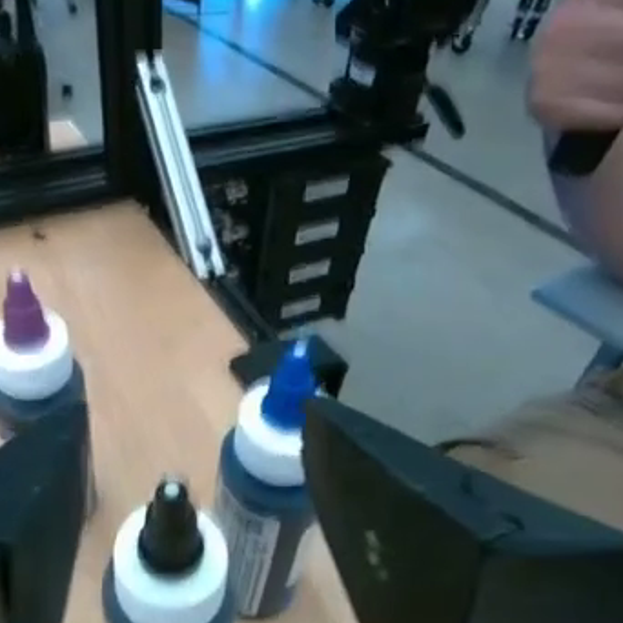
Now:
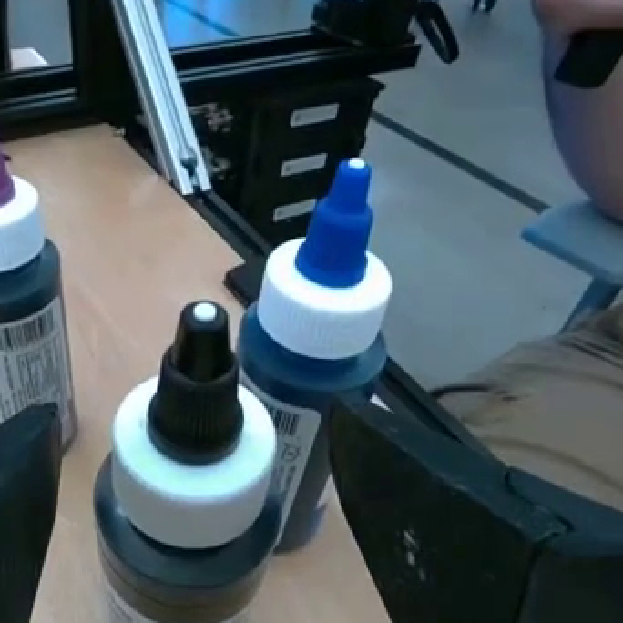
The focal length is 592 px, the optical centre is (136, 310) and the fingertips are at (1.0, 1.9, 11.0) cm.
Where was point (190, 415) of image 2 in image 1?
[165, 547]
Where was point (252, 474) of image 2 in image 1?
[211, 588]
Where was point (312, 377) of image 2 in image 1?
[270, 496]
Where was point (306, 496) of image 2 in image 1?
[276, 578]
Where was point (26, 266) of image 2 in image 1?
[56, 394]
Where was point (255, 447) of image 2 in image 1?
[213, 567]
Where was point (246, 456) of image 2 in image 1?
[206, 574]
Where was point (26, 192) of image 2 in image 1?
[59, 333]
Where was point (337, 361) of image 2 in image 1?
[287, 488]
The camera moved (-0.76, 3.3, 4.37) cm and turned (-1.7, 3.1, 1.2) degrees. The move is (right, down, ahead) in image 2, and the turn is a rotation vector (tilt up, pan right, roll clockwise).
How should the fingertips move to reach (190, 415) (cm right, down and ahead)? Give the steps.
In image 1: (165, 547)
Lens distortion: small
Without the rotation = (165, 547) rotated by (1.7, -3.1, -1.2) degrees = (138, 526)
Shift in y = 526 − 415 = 111 px
Pixels from centre = 526 − 310 = 216 px
Depth = (focal length × move down − pixels from centre × move ahead) ÷ shift = (592 × 3.3 − 216 × 4.37) ÷ 111 = (1953.6 − 943.92) ÷ 111 = 1009.68 ÷ 111 = 9.1 cm
Right of the camera = (x − centre x) × depth ÷ focal length = (190 − 136) × 9.1 ÷ 592 = 0.8 cm
Down from the camera = (y − centre y) × depth ÷ focal length = (415 − 310) × 9.1 ÷ 592 = 1.6 cm
From the fingertips = (right, down, depth) − fingertips = (0.8, 1.6, 9.1) − (1.0, 1.9, 11.0) = (-0.2, -0.3, -1.9) cm
Between the fingers? yes
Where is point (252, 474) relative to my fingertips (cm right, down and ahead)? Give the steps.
In image 1: (211, 588)
Lens distortion: small
Without the rotation = (211, 588) rotated by (1.7, -3.1, -1.2) degrees = (183, 564)
Shift in y = 564 − 474 = 90 px
Pixels from centre = 564 − 310 = 254 px
Depth = (focal length × move down − pixels from centre × move ahead) ÷ shift = (592 × 3.3 − 254 × 4.37) ÷ 90 = (1953.6 − 1109.98) ÷ 90 = 843.62 ÷ 90 = 9.4 cm
Right of the camera = (x − centre x) × depth ÷ focal length = (252 − 136) × 9.4 ÷ 592 = 1.8 cm
Down from the camera = (y − centre y) × depth ÷ focal length = (474 − 310) × 9.4 ÷ 592 = 2.6 cm
From the fingertips = (right, down, depth) − fingertips = (1.8, 2.6, 9.4) − (1.0, 1.9, 11.0) = (0.8, 0.7, -1.6) cm
Between the fingers? yes
